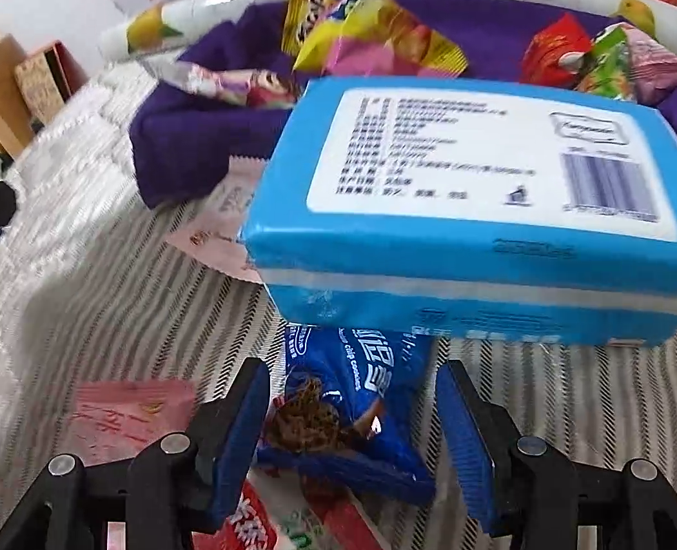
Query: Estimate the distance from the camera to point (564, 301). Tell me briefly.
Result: Around 4.2 inches.
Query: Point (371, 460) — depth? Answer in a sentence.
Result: The camera is 4.2 inches from point (371, 460).
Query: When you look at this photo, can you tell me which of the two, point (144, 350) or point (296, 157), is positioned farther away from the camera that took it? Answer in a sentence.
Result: That would be point (144, 350).
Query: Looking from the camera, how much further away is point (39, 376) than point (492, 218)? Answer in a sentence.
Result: Depth difference is 2.3 inches.
